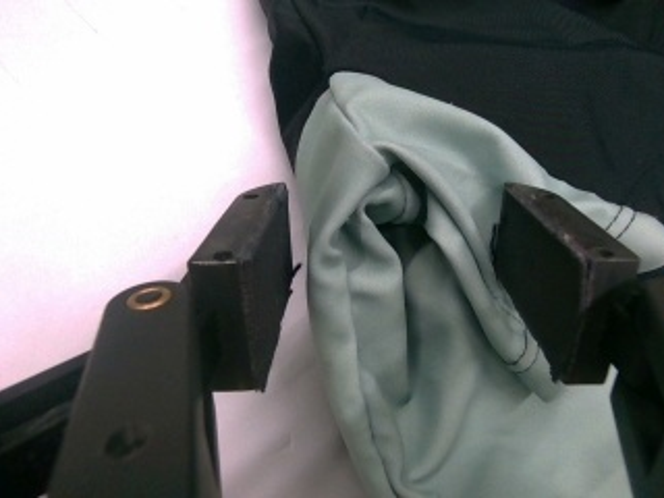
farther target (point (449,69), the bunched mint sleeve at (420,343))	point (449,69)
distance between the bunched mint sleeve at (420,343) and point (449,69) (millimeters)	86
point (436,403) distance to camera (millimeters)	103
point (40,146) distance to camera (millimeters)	141
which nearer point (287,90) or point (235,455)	point (235,455)
